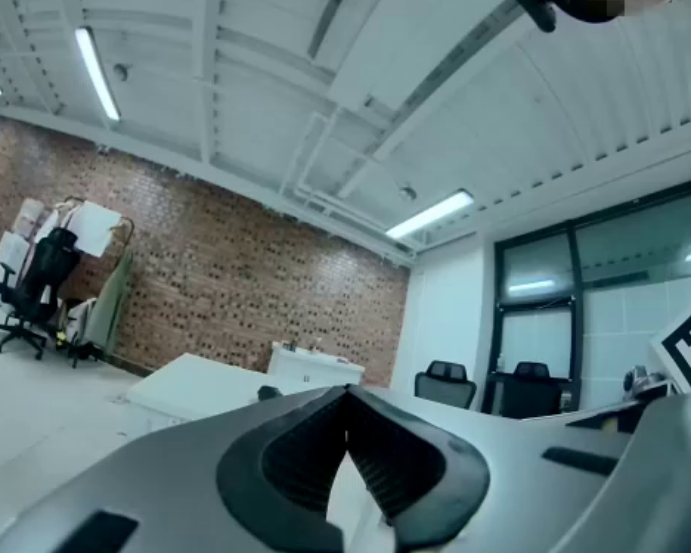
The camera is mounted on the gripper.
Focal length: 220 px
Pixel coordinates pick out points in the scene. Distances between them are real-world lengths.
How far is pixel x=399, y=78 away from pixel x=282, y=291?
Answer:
approx 7.7ft
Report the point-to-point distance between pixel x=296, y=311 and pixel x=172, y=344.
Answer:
4.7ft
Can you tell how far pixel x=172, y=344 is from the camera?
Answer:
Close to 6.5ft.
